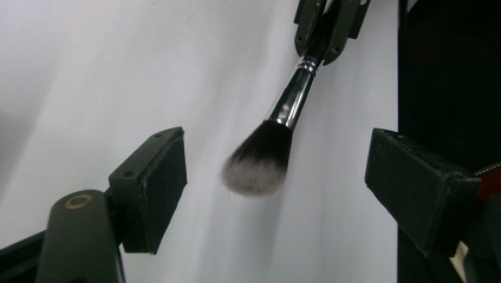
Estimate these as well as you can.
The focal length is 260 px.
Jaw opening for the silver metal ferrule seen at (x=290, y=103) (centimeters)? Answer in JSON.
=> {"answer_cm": 1.2}
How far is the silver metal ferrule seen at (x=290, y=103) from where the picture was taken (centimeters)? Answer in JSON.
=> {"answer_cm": 12.2}
